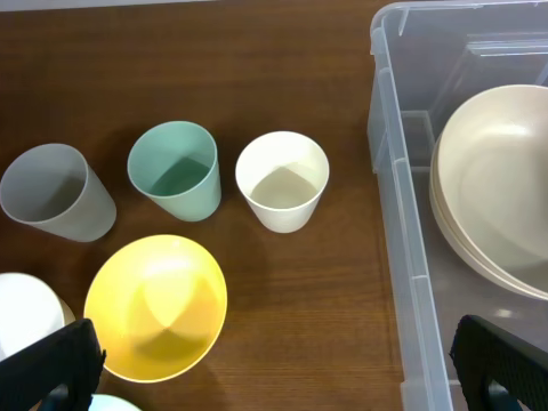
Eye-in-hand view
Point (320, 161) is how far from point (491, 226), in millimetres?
183 millimetres
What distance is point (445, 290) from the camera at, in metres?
0.344 metres
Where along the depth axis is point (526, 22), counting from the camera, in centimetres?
31.0 centimetres
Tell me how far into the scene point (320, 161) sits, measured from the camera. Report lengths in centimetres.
32.1 centimetres
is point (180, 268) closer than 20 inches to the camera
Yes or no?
yes
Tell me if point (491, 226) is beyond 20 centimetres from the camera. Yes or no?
yes
